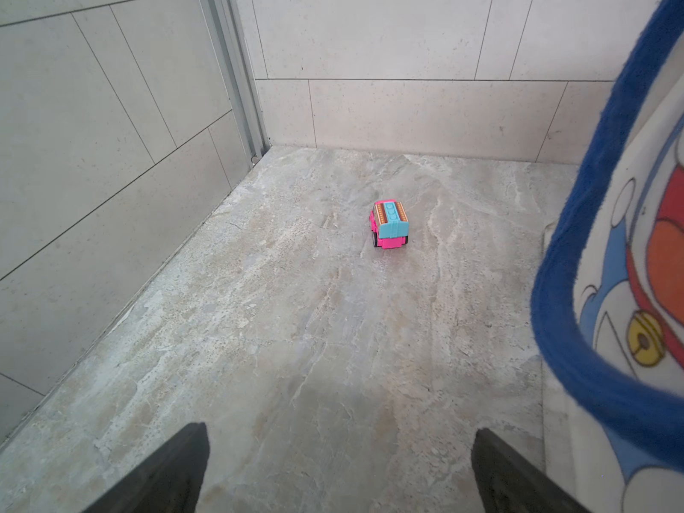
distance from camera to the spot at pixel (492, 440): 8 centimeters
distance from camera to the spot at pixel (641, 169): 11 centimeters
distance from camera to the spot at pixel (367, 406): 17 centimeters
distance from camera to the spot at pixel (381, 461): 15 centimeters
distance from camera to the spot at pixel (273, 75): 40 centimeters
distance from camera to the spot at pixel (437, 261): 25 centimeters
